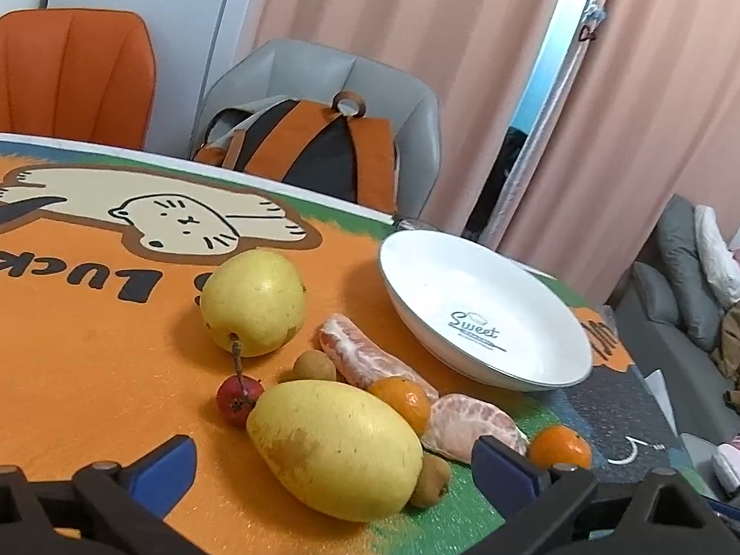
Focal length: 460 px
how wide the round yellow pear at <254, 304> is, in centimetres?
roughly 6.3 cm
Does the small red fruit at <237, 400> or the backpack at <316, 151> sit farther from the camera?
the backpack
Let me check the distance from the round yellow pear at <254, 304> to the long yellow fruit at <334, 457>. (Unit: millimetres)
roughly 101 mm
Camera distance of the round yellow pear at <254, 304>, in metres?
roughly 0.245 m
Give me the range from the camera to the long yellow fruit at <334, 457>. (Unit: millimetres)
roughly 182 mm
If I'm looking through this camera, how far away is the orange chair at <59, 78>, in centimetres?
roughly 76.9 cm
